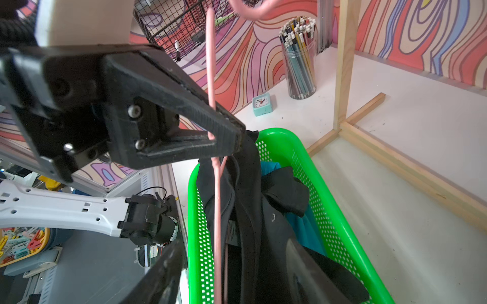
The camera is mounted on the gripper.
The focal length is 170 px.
- Quick sanity check: is the turquoise t-shirt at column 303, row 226 closer than 23 inches to the end effector tips?
[A] No
[B] Yes
- B
